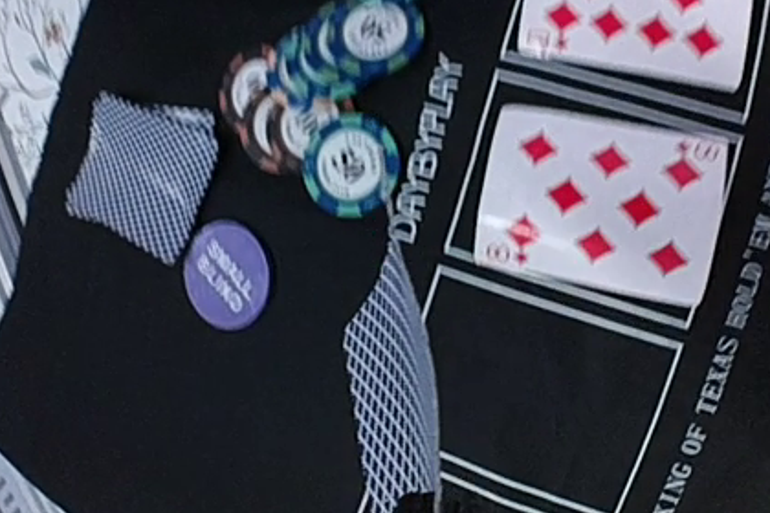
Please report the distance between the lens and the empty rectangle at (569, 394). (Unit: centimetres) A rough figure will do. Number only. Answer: 21
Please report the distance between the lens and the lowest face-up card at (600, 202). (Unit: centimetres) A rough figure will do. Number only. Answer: 21
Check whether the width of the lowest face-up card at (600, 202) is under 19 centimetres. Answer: yes
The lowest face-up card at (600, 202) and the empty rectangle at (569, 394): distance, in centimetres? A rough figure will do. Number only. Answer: 7
